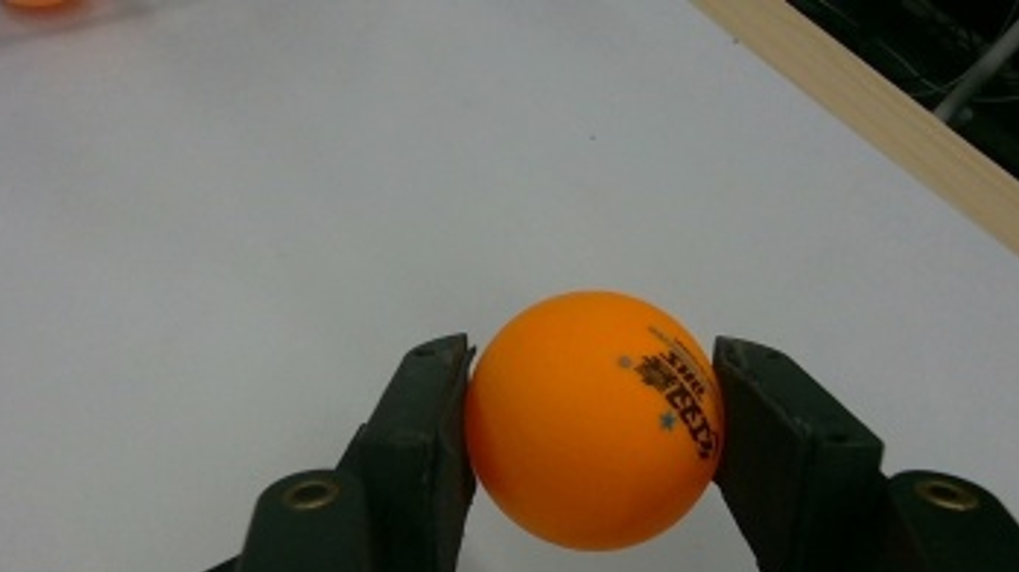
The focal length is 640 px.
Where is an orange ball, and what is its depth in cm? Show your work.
Pixel: (594, 398)
Opposite edges: (502, 329), (684, 510)
Apparent size = sqrt((684 - 502)^2 + (510 - 329)^2) = 257 px
Real size ≈ 3.5 cm
Depth = focal length * real size / apparent size = 640 * 3.5 / 257 = 8.7 cm
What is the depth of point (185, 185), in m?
0.197
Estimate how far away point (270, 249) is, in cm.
19.2
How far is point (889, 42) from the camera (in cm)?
150.4
